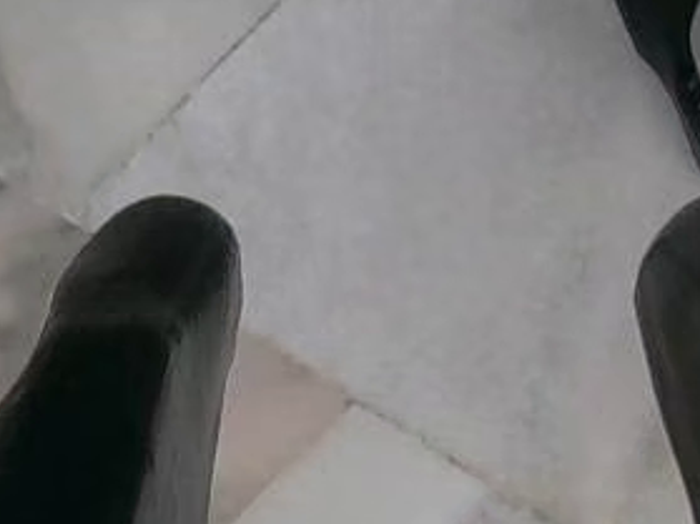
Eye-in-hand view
**Question:** Say whether the spot at <324, 394> is located less than 0.4 m from the camera that shot this. (Y/N)
**Answer:** N.

**Question:** Calculate the distance from the spot at <605, 184> to the marble floor @ <390, 89>. Use metres.
**Answer:** 0.142 m.

**Question:** What's the z-distance of the marble floor @ <390, 89> from the camera? Use metres.
**Answer:** 0.603 m.

